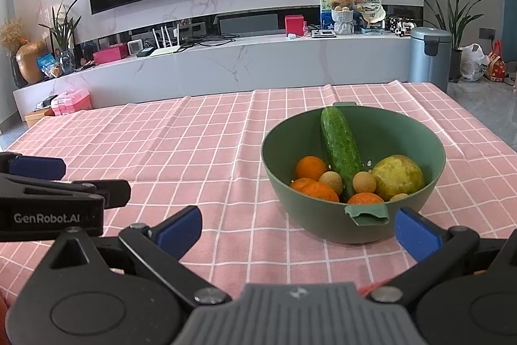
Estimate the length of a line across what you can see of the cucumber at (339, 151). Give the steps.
True size ≈ 3.5 cm
Edges: (328, 155), (356, 147)
Size in pixels = √((356 - 328)² + (155 - 147)²) = 29 px
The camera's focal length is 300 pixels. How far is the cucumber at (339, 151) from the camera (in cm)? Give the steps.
Depth = focal length × true size / size in pixels = 300 × 3.5 / 29 = 36.2 cm
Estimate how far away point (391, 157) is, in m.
0.321
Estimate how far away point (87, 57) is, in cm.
195.8
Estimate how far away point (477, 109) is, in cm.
148.8
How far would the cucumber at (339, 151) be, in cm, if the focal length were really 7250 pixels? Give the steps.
Depth = focal length × true size / size in pixels = 7250 × 3.5 / 29 = 875.0 cm
